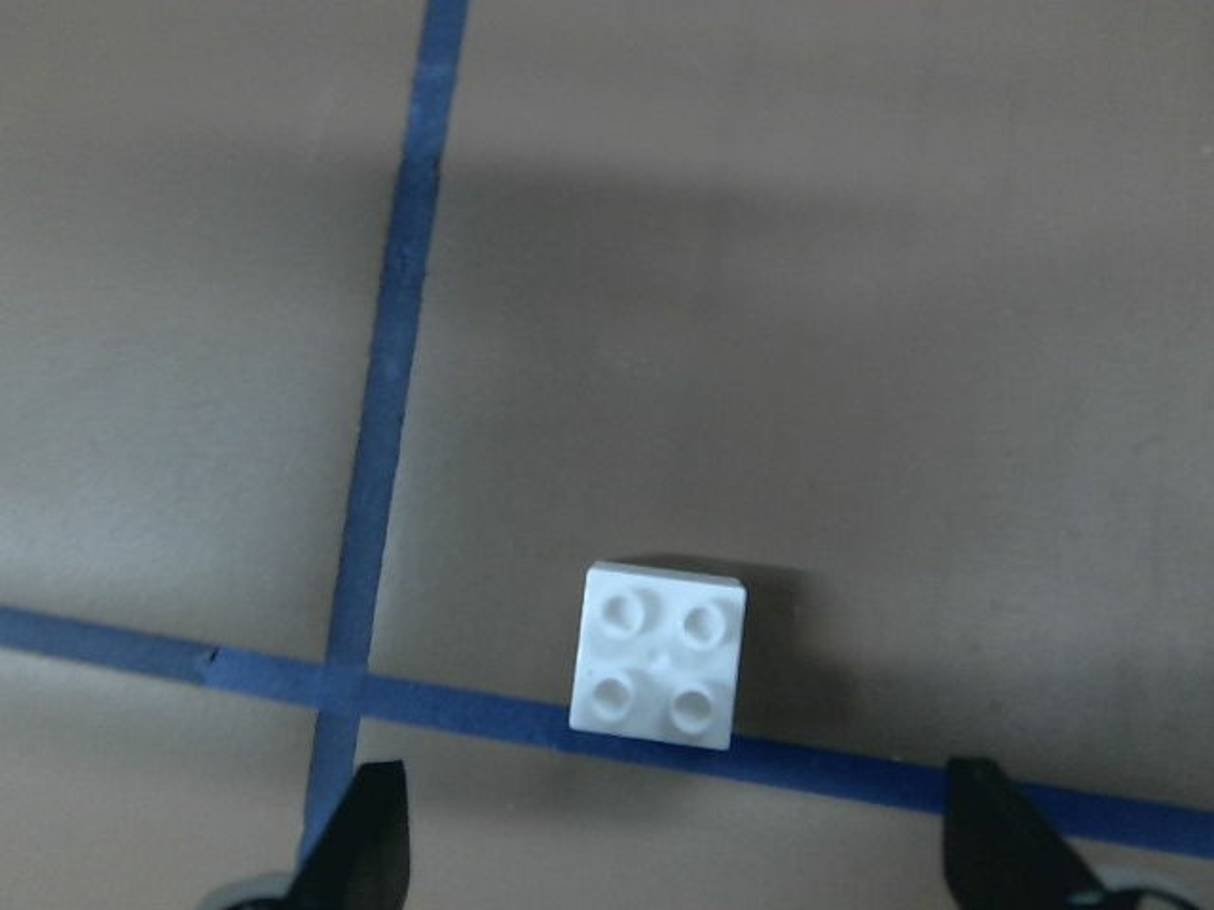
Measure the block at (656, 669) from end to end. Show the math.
Physical size ~ 3.1 cm
Edge pixels: (648, 738), (669, 571)
Size in pixels = sqrt((669 - 648)**2 + (738 - 571)**2) = 168 px
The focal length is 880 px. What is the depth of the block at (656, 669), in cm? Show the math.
Depth = focal length * physical size / size in pixels = 880 * 3.1 / 168 = 16.2 cm
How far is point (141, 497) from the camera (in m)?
0.185
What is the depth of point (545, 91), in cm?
18.0
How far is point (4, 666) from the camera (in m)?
0.184
